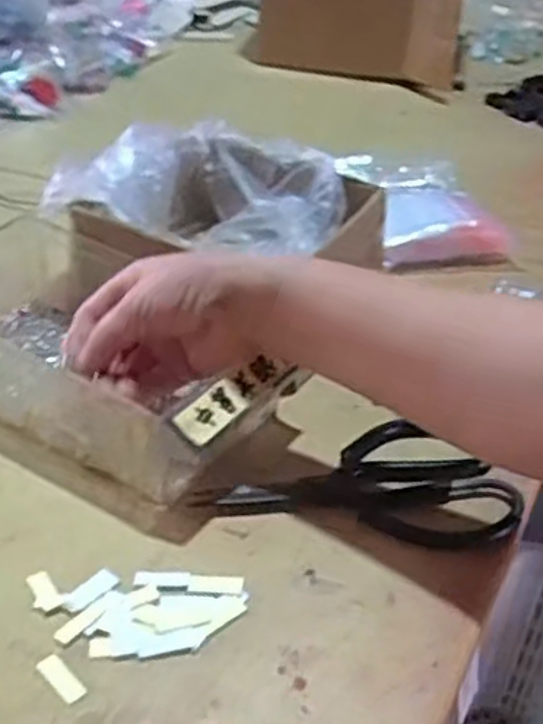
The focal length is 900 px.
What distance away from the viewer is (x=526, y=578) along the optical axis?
1105 mm

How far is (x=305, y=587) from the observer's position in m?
0.462

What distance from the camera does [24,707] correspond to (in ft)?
1.298

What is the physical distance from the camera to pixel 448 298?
42.8cm

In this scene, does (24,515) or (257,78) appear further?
(257,78)

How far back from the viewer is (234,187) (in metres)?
0.735

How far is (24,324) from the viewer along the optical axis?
643 mm

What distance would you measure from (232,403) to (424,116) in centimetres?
74.7

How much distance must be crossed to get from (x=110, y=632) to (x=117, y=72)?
837mm

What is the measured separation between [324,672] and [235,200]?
1.401 ft

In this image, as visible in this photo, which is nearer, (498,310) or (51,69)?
(498,310)

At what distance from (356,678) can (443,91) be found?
921 mm

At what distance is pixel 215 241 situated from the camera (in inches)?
28.46

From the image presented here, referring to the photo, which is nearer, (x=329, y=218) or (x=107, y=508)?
(x=107, y=508)

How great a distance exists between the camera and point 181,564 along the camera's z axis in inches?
18.47

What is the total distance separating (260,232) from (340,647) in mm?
373

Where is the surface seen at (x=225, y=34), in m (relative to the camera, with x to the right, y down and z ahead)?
(-0.064, -0.462, 1.301)

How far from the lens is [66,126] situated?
986 mm

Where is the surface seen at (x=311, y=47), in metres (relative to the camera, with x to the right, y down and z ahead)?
(0.052, -0.401, 1.170)

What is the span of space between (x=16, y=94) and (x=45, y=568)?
2.151 ft

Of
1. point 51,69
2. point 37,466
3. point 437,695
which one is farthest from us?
point 51,69

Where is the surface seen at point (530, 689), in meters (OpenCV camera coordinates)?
(0.350, 0.443, 1.177)

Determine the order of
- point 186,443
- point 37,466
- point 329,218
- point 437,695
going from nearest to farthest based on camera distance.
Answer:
point 437,695
point 186,443
point 37,466
point 329,218
